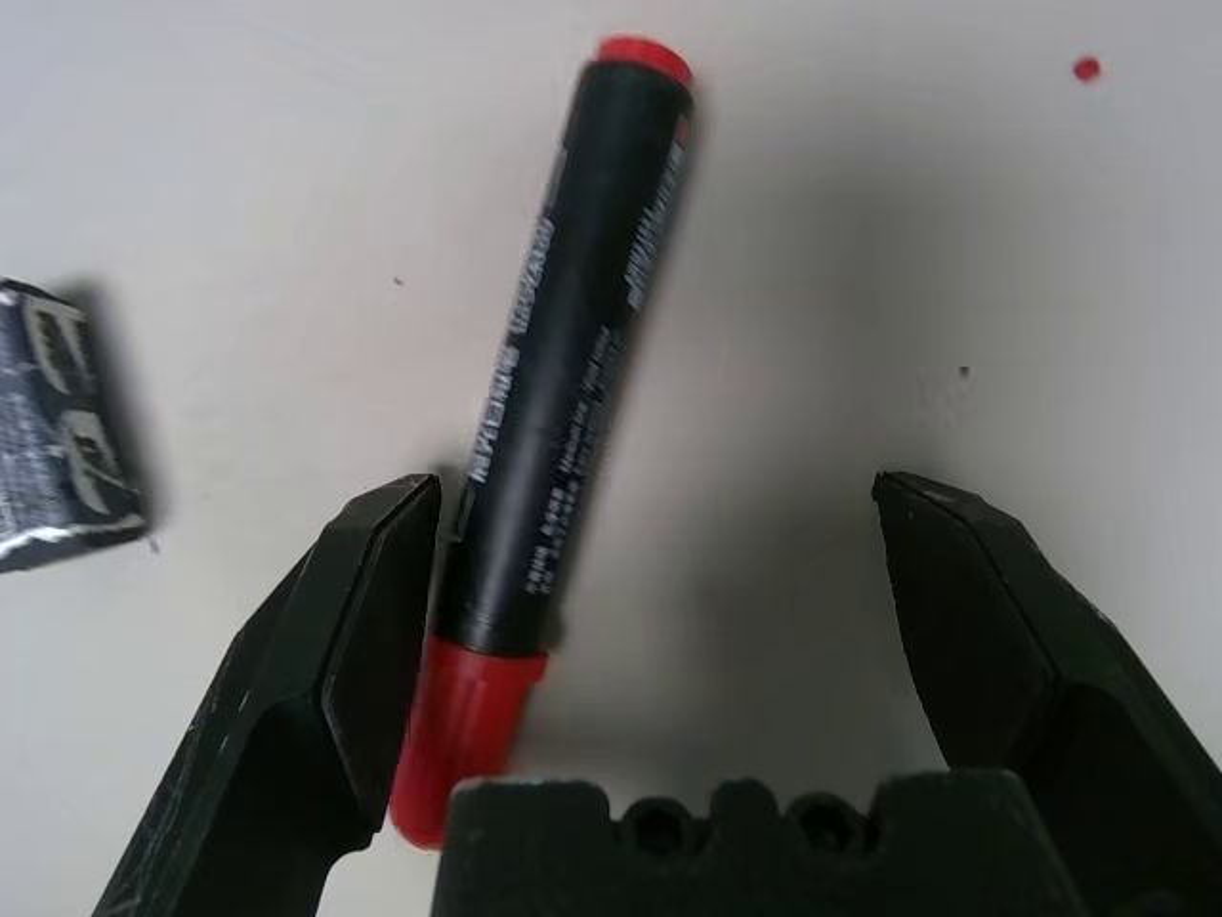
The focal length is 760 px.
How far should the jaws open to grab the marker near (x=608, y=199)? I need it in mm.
18 mm

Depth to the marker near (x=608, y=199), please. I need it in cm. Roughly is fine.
11 cm

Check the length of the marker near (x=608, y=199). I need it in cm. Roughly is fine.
13 cm

